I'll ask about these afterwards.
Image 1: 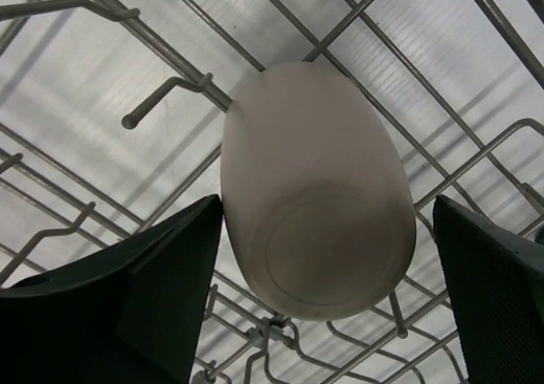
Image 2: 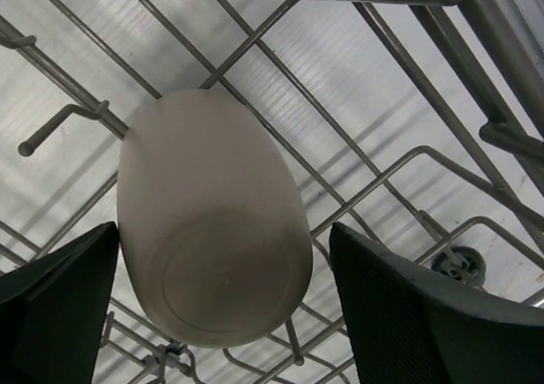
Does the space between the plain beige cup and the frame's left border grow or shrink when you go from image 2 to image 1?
Grow
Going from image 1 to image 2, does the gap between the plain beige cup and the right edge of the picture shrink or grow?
Grow
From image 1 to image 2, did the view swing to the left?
No
